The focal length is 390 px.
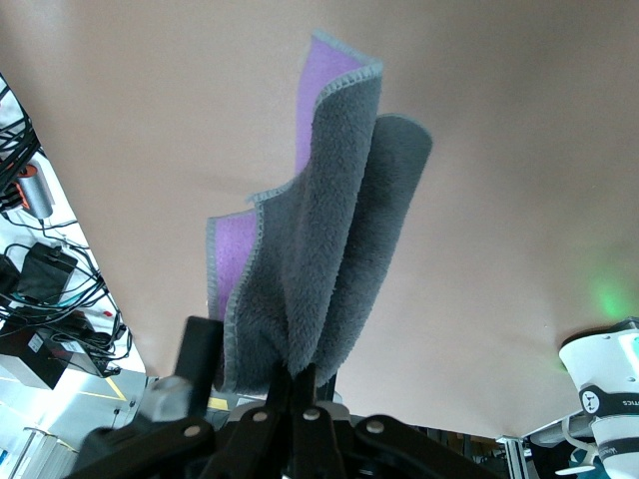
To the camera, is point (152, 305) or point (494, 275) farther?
point (152, 305)

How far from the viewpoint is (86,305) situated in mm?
861

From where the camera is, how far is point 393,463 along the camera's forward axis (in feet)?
0.323

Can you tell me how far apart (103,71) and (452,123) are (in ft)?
1.328

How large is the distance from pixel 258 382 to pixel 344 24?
35.0 cm

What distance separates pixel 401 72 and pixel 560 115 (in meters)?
0.177

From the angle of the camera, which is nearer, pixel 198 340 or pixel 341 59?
pixel 341 59

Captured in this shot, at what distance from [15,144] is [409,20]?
54.1cm

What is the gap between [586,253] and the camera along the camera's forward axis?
549 millimetres

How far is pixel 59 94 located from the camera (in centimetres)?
47.2

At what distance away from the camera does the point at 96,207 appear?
2.025 ft

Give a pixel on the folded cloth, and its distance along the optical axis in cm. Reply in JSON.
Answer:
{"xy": [329, 230], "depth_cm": 14.8}

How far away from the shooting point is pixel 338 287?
166mm

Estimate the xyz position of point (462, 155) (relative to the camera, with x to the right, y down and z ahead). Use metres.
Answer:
(0.168, -0.103, 0.461)

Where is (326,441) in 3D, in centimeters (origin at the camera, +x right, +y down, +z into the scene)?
(0.1, 5.2, 9.9)

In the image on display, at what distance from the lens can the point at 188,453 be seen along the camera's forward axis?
102 millimetres

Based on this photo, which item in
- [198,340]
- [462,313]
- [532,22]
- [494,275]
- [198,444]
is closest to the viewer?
[198,444]

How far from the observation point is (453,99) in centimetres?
41.3
